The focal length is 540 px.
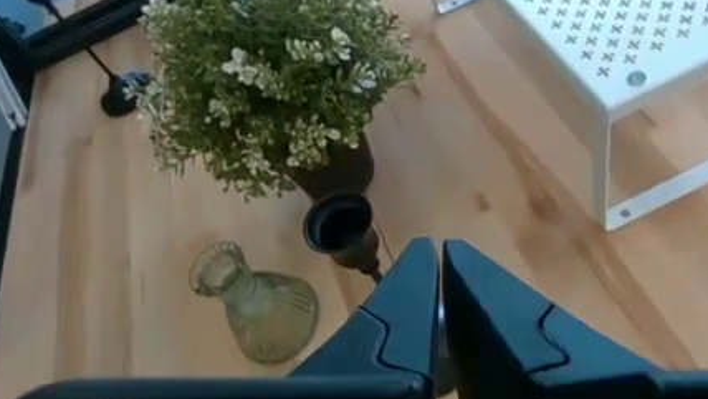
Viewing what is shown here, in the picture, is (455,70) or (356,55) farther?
(455,70)

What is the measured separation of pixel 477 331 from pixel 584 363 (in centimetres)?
2.2

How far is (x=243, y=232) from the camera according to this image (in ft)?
1.608

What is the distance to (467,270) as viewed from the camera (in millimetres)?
89

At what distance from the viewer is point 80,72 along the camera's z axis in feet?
2.468

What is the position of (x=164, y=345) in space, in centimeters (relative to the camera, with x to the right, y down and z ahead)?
(-15.1, 11.6, 45.2)

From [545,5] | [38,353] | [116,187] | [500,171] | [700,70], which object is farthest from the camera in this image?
[116,187]

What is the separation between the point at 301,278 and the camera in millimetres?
443

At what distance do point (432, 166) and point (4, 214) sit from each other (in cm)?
47.9

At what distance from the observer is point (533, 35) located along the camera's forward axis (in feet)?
1.031

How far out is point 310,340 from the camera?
40.9 cm

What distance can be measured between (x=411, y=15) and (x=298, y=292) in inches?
13.12

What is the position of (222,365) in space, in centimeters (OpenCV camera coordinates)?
(-9.8, 12.5, 42.2)

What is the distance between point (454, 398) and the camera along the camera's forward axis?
348 mm

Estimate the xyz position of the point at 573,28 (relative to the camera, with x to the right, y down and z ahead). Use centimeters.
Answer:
(12.7, -9.9, 30.0)

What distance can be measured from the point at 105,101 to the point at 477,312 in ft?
2.233

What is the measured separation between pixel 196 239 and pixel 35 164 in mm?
286

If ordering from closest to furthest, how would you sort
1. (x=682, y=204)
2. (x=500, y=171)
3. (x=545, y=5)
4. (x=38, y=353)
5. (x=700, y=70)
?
(x=700, y=70) < (x=545, y=5) < (x=682, y=204) < (x=500, y=171) < (x=38, y=353)

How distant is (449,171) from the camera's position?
449 mm

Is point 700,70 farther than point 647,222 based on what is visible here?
No

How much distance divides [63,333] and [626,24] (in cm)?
50.3

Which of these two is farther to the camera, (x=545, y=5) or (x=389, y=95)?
(x=389, y=95)

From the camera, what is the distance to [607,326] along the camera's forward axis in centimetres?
33.7
